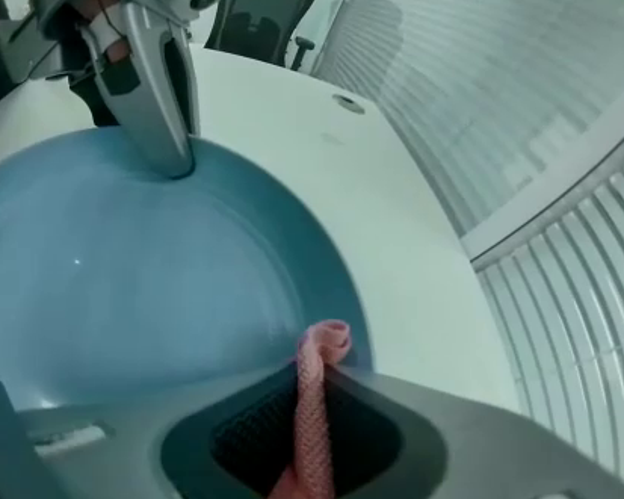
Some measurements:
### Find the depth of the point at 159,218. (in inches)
4.9 in

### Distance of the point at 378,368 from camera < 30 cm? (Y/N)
Y

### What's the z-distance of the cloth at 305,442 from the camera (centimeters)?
7.6 cm

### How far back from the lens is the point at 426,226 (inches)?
9.6 in

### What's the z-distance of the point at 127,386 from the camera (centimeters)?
7.7 cm

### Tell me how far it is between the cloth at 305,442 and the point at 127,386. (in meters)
0.082 m

